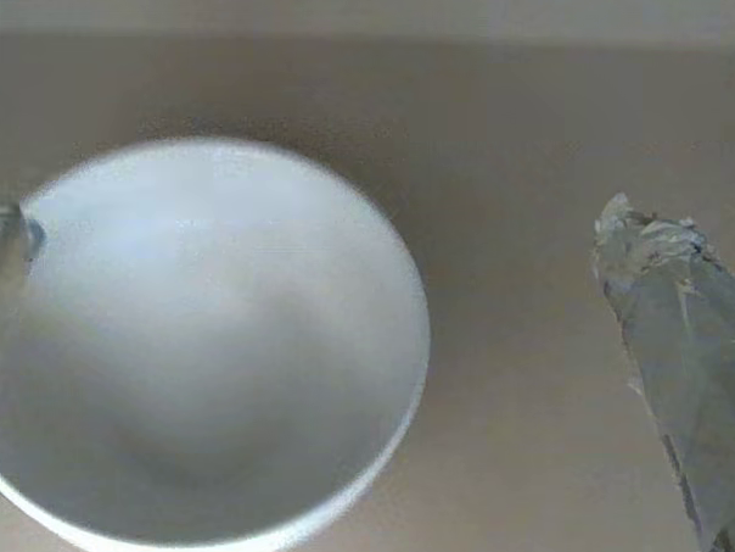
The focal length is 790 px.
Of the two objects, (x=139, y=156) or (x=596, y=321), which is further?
(x=596, y=321)

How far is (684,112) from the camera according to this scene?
33.2 cm

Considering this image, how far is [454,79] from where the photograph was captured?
1.113 feet

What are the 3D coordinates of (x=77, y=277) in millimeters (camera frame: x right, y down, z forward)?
(-83, 0, 215)

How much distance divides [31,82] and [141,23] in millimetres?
57

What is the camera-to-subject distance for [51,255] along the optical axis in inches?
8.23

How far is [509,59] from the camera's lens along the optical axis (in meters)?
0.35

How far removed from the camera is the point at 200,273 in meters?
0.24

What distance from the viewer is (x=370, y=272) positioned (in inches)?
8.27

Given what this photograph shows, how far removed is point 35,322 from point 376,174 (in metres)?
0.14

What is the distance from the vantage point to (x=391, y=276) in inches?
8.04

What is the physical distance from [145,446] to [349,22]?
0.21 m

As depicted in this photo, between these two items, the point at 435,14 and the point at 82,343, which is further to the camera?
the point at 435,14

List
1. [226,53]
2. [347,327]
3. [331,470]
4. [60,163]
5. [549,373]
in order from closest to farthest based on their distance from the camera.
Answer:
[331,470] < [347,327] < [549,373] < [60,163] < [226,53]

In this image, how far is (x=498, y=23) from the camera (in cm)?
34.9

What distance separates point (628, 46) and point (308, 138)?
5.91 inches

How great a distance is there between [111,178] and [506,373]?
0.13 m

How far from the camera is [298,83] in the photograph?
1.091 feet

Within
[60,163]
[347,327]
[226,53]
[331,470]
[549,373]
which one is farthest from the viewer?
[226,53]

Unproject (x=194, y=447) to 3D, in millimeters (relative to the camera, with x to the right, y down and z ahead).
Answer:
(-50, 49, 220)

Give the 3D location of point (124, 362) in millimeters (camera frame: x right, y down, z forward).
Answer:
(-71, 25, 223)

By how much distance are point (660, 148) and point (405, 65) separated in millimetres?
107

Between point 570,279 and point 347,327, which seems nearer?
point 347,327
